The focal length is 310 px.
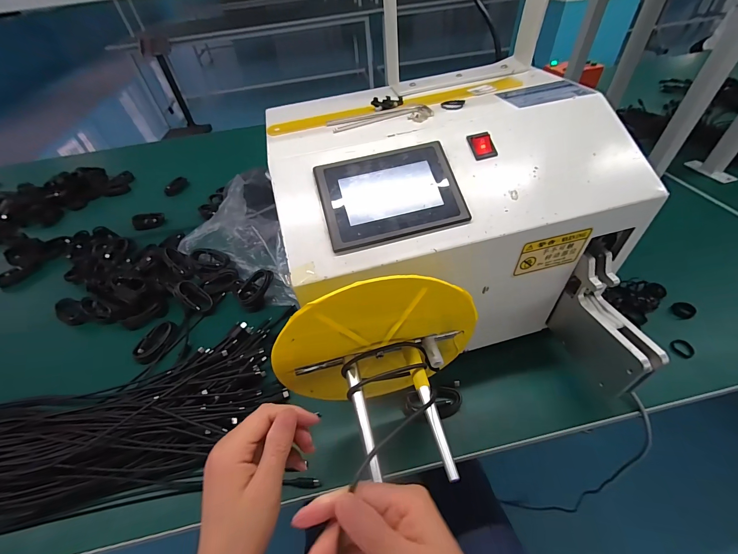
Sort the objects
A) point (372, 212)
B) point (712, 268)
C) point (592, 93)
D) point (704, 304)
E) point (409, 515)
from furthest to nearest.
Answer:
point (712, 268), point (704, 304), point (592, 93), point (372, 212), point (409, 515)

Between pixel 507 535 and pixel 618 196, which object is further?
pixel 507 535

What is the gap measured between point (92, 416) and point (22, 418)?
12.5cm

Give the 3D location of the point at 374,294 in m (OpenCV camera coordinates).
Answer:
(0.004, 0.014, 0.253)

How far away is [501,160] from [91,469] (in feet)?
1.928

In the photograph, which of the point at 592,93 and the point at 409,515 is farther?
the point at 592,93

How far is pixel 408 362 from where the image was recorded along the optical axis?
11.72 inches

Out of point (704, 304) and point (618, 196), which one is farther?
point (704, 304)

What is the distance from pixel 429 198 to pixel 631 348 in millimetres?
267

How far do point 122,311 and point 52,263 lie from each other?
0.866 ft

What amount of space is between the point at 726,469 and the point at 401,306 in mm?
1422

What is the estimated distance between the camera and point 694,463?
102.0 centimetres

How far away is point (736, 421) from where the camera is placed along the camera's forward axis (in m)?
0.997

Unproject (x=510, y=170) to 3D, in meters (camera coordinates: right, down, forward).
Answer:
(0.149, -0.112, 0.329)

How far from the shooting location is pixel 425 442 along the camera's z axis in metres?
0.429

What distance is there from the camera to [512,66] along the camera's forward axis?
0.444m

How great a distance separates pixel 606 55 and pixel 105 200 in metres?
1.581

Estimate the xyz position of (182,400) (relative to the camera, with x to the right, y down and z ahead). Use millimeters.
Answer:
(-254, 169, 425)

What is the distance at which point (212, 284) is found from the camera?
59.4 centimetres

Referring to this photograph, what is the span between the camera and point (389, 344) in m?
0.305

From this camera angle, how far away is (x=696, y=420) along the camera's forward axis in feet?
3.421

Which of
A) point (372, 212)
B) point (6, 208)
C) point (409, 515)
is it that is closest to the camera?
point (409, 515)

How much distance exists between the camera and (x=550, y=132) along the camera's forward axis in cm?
34.8
